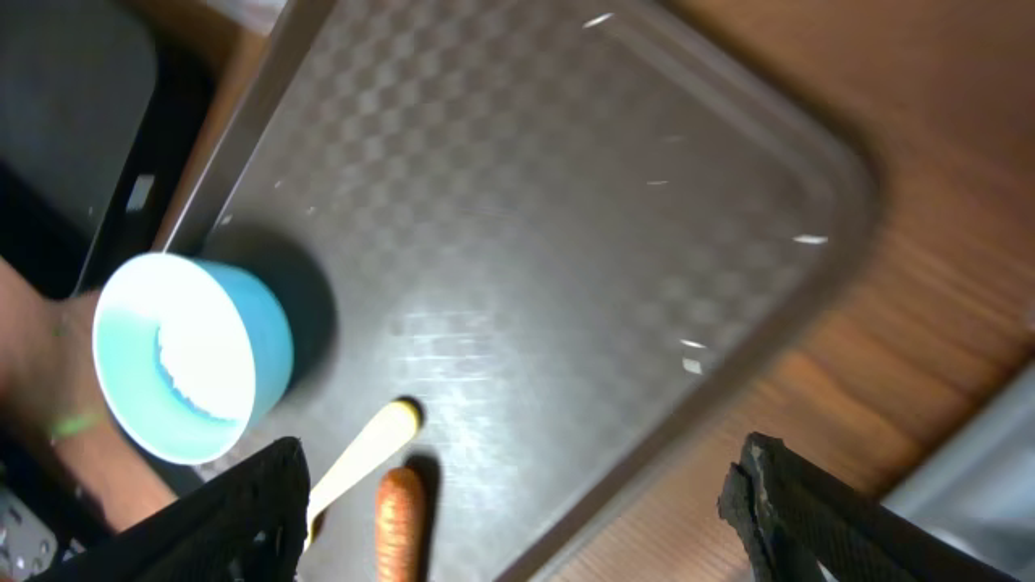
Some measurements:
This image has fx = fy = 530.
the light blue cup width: 4.6 inches.
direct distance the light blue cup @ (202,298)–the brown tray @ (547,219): 9.0 inches.
